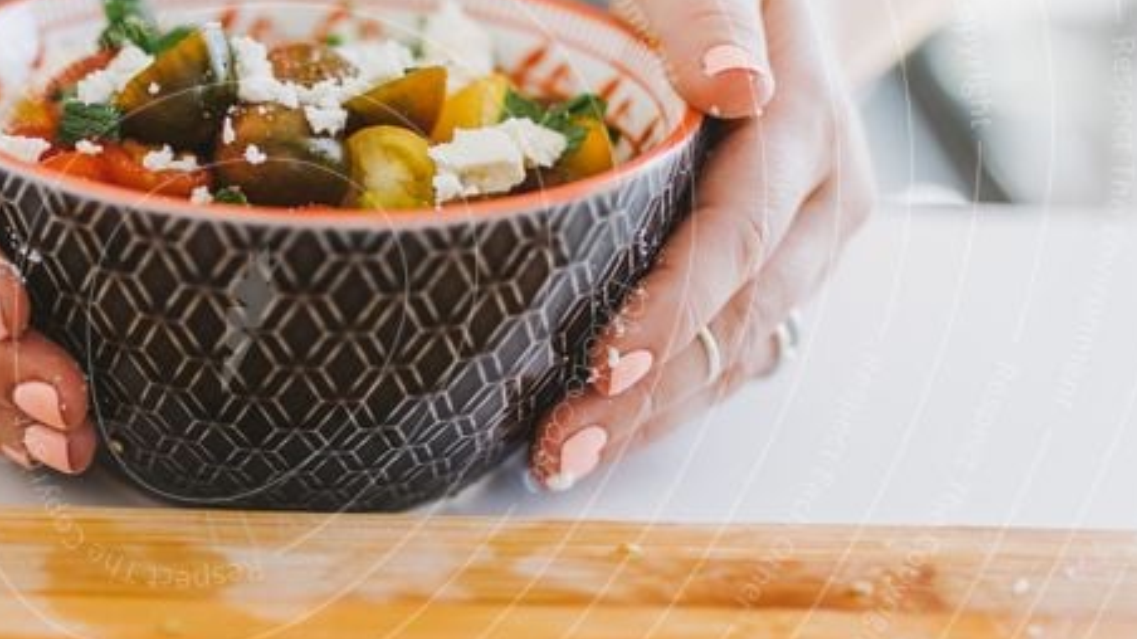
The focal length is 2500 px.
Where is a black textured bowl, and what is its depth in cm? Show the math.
Position in the image: (320, 293)
Endpoints: (18, 262), (652, 255)
Size in the image = √((652 − 18)² + (262 − 255)²) = 634 px
Actual size ≈ 11.8 cm
Distance from the camera = focal length × actual size / size in the image = 2500 × 11.8 / 634 = 46.5 cm
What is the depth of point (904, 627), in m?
0.496
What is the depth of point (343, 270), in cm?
44.4
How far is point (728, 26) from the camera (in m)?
0.507
